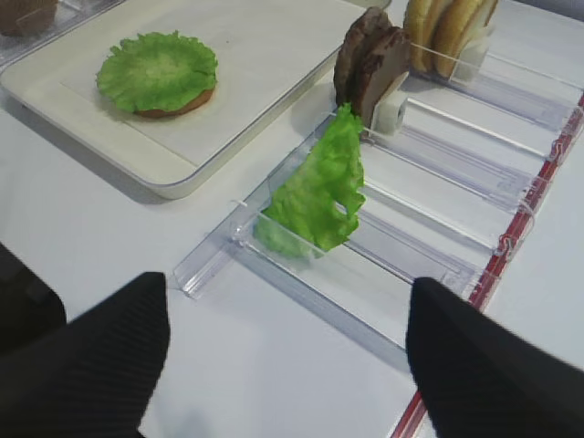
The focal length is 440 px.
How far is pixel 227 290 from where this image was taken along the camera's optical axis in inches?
12.54

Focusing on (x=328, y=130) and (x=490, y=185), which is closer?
(x=328, y=130)

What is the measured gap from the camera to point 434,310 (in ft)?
0.34

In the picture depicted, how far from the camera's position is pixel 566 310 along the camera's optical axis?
0.30 metres

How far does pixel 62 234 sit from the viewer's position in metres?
0.35

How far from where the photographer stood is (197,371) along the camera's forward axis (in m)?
0.28

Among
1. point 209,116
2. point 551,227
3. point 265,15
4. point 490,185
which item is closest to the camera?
point 551,227

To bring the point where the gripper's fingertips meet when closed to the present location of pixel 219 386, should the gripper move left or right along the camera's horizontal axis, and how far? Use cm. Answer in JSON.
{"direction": "left", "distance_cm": 4.6}

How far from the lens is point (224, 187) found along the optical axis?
37.7 centimetres

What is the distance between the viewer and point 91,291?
1.051 ft

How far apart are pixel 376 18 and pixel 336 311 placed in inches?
8.95

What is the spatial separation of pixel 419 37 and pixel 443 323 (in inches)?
14.11

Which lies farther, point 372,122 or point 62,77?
point 62,77

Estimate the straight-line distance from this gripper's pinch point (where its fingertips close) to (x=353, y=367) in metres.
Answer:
0.18

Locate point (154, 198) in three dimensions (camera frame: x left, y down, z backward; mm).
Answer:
(116, -6, -371)

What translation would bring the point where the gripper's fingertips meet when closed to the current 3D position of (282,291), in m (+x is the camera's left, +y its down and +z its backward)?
(0.008, 0.036, -0.195)

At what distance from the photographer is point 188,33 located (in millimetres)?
510

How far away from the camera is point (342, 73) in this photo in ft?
1.14

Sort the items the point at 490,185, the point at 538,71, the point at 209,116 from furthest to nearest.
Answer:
the point at 538,71, the point at 209,116, the point at 490,185

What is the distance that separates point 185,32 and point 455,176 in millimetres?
340

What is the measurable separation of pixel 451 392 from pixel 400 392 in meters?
0.20

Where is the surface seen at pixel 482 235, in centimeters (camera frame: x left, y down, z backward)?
(-14.4, 2.3, -34.2)

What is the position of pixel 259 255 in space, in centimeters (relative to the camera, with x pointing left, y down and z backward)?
(2.6, 3.7, -33.5)

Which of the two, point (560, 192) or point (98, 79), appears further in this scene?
point (98, 79)

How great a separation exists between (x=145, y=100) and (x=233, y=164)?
0.346 ft

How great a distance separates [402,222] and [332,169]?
98mm

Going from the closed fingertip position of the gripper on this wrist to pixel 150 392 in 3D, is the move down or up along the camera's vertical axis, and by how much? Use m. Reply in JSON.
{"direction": "down", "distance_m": 0.021}
